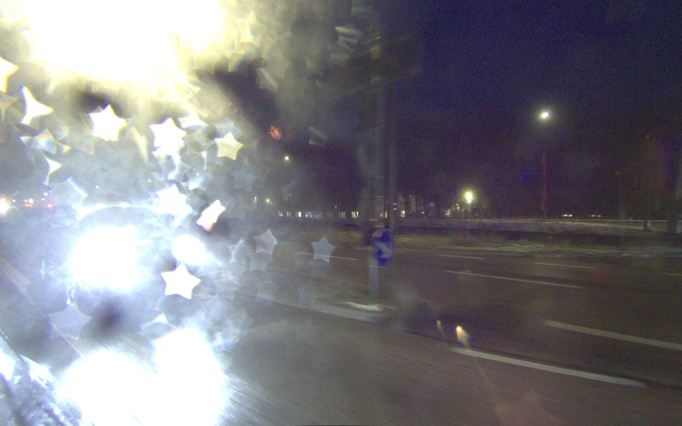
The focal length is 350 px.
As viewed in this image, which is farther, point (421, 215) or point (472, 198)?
point (421, 215)

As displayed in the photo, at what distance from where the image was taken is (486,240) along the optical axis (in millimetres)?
15289

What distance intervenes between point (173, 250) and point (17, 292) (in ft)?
10.7

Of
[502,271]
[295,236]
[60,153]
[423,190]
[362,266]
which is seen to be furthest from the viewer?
[423,190]

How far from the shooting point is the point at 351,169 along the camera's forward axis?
67.8 meters

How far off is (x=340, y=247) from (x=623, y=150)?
40.5 meters

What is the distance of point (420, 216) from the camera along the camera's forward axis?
53.4 meters

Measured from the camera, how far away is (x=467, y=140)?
1954 inches

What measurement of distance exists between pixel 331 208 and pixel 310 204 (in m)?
6.32

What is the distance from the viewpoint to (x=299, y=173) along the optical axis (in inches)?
2785

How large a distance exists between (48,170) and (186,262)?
99.2 ft

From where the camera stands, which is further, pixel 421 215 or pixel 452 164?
pixel 421 215

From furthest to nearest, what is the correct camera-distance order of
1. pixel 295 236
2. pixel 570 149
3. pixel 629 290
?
1. pixel 570 149
2. pixel 295 236
3. pixel 629 290

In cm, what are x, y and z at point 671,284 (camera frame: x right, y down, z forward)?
(705, 149, 744)

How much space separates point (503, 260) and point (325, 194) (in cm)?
6152

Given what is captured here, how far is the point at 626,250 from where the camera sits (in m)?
12.6

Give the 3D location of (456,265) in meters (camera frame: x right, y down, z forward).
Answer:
(3.52, 1.52, 10.35)

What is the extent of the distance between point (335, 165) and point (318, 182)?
4581 millimetres

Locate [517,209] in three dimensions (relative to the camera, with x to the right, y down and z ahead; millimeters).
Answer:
(24073, -217, 46836)

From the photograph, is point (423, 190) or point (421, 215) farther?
point (423, 190)

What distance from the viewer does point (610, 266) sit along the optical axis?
9.81 meters

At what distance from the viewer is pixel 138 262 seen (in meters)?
5.57

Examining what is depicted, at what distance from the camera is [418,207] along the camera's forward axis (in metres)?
53.0
